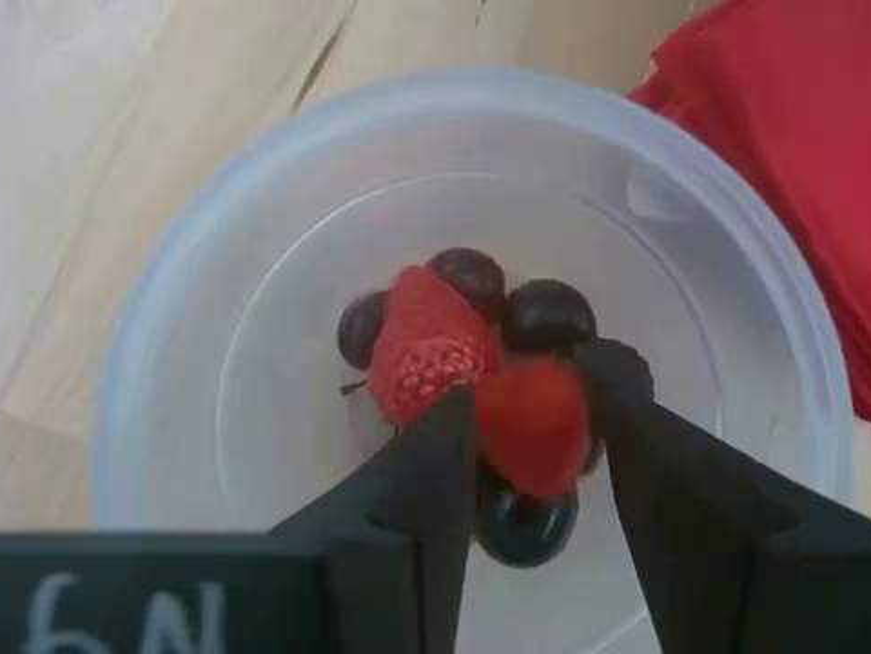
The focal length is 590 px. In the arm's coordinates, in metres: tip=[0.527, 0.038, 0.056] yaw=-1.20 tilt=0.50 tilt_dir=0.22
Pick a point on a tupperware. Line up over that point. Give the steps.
Tupperware: pixel (205, 366)
Going straight down, the gripper lands at: (531, 424)
Error right in the image ≈ -0.080 m
Error up in the image ≈ 0.014 m
Image right, in the arm's axes = (cos(yaw), sin(yaw)) = (cos(-1.20), sin(-1.20)) = (0.362, -0.932)
Image up, in the arm's axes = (-sin(yaw), cos(yaw)) = (0.932, 0.362)
Move = error right * image right + error up * image up = -0.080 * (0.362, -0.932) + 0.014 * (0.932, 0.362) = (-0.016, 0.080) m
Target = tip + move = (0.527, 0.038) + (-0.016, 0.080) = (0.511, 0.118) m
Distance to move = sqrt((-0.016)^2 + 0.080^2) = 0.082 m
Lined up before moving (within 0.02 m)? 0.082 >= 0.02, so no
